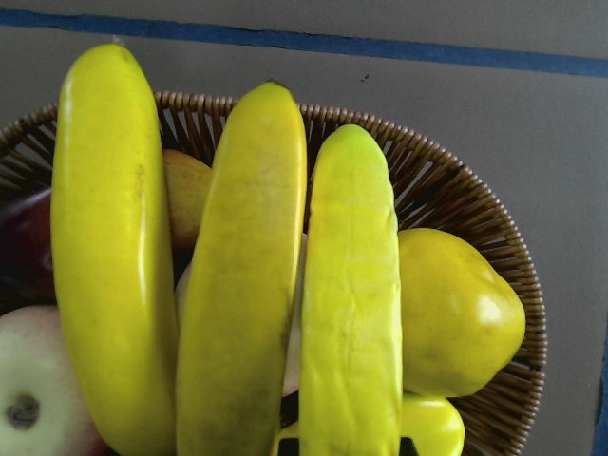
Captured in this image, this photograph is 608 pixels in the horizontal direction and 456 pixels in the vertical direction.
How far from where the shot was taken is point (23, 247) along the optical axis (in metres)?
0.195

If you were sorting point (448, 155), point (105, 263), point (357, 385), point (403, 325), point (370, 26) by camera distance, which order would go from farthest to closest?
point (370, 26), point (448, 155), point (403, 325), point (105, 263), point (357, 385)

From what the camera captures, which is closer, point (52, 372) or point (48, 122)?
point (52, 372)

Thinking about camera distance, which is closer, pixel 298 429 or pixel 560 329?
pixel 298 429

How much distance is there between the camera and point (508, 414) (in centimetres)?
21.9

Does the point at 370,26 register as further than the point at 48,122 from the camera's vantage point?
Yes

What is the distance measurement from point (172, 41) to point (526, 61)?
0.665ft

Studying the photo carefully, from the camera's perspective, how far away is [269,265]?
0.151 m

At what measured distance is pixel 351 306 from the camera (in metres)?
0.121

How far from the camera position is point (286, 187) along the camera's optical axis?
15.6cm

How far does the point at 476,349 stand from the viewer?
0.583 ft

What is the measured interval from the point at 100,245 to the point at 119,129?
0.045 m

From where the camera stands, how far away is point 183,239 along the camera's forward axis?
0.199 m

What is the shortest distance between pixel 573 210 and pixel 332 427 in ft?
0.690

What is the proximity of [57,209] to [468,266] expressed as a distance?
164 millimetres

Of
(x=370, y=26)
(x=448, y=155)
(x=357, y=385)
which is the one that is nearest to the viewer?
(x=357, y=385)

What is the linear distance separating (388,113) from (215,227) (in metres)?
0.141

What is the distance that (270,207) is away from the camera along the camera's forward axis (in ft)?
0.505

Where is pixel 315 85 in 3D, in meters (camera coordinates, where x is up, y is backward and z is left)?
(0.081, -0.252, -0.006)

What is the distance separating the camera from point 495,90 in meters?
0.250

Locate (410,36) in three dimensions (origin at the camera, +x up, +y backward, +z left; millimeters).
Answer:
(108, -250, -60)

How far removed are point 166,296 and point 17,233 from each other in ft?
0.279

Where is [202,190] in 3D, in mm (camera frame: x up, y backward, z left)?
(17, -205, 48)
